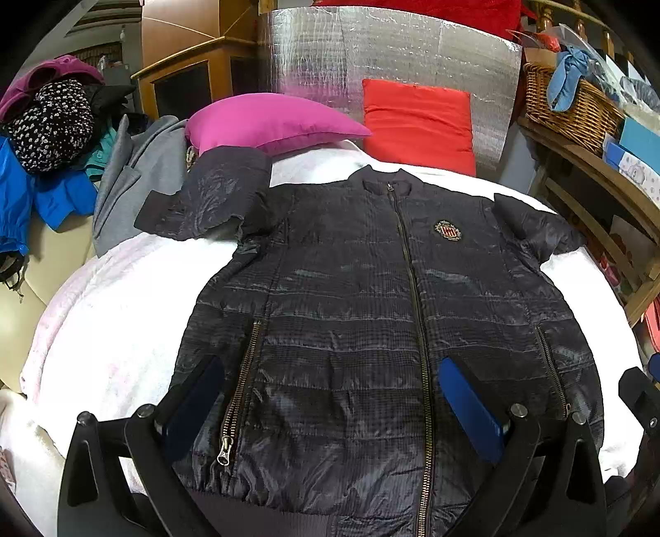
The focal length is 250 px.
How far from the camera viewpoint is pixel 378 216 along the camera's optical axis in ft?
1.32

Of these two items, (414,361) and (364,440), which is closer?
(364,440)

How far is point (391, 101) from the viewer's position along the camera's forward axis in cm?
71.3

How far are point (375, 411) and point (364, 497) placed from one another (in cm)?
7.6

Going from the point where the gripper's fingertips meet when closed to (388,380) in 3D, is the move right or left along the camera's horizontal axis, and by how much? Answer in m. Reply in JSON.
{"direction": "right", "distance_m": 0.054}

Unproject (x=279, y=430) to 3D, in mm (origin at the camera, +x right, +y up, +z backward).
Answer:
(-41, -121, -177)

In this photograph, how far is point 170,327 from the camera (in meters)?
0.27

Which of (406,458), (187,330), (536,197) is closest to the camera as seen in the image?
(406,458)

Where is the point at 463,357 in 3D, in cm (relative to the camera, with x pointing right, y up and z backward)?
(13.4, -7.6, -21.9)

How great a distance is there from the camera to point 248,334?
0.24 meters

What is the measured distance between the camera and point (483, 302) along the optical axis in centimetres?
26.8

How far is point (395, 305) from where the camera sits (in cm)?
27.2

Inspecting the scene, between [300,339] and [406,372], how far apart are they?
108 mm

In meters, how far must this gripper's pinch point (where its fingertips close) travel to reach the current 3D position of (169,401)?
0.08

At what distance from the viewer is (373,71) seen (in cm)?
69.4

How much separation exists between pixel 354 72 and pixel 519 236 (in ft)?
2.75

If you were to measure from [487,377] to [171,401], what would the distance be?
0.837ft

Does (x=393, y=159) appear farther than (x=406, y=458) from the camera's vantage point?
Yes

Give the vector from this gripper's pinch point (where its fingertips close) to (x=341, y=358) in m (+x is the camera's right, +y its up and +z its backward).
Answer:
(0.012, -0.037, -0.099)

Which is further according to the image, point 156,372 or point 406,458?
point 156,372

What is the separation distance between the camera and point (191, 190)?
1.181ft

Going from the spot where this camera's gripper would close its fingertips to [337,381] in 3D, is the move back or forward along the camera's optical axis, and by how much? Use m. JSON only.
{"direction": "forward", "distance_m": 0.082}

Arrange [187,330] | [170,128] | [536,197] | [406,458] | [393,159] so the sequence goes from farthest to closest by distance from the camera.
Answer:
[536,197]
[393,159]
[170,128]
[187,330]
[406,458]

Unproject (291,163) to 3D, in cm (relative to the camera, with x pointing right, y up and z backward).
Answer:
(-9.1, 28.7, -55.7)

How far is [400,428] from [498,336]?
0.16m

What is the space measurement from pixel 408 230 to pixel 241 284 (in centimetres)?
25.5

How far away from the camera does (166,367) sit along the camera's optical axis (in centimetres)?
22.7
